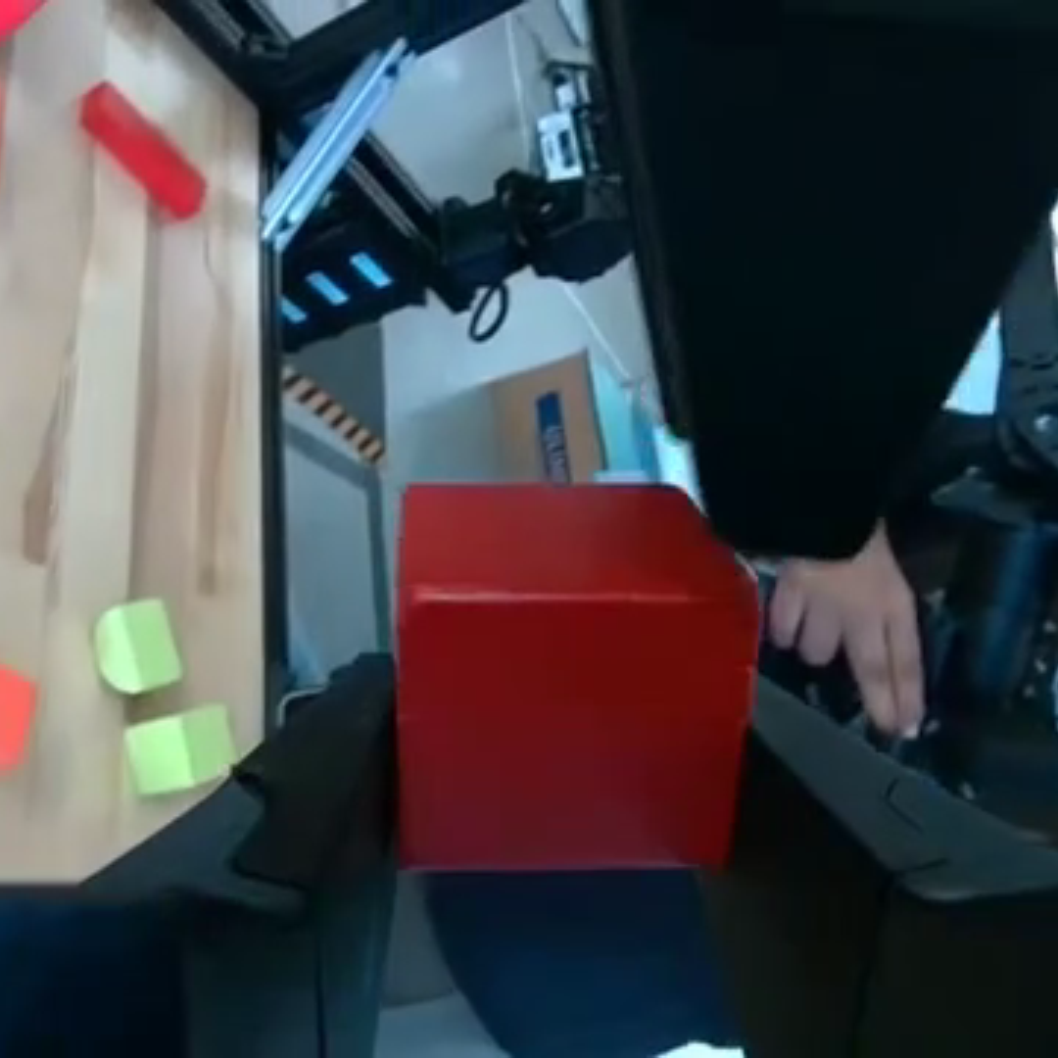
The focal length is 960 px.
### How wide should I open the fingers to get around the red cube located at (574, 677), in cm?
roughly 3.1 centimetres

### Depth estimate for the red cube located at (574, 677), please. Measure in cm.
The depth is 8.2 centimetres.

